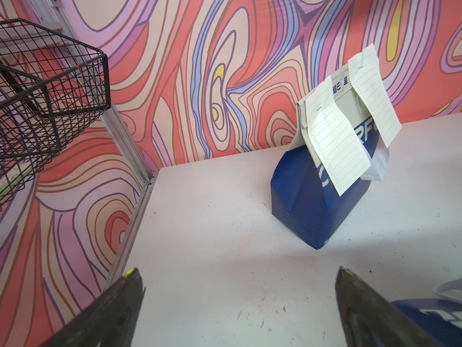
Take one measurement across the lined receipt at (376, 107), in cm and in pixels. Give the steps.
Physical size ~ 14.0 cm
Endpoints: (359, 53), (389, 145)
Apparent size = sqrt((389 - 359)**2 + (145 - 53)**2) = 97 px
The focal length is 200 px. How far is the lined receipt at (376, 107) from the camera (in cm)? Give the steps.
Distance from the camera = focal length * physical size / apparent size = 200 * 14.0 / 97 = 28.9 cm
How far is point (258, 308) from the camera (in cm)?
31.7
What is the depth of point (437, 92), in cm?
57.2
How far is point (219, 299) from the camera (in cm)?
33.4
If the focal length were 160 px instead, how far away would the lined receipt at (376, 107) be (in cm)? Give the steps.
Distance from the camera = focal length * physical size / apparent size = 160 * 14.0 / 97 = 23.1 cm
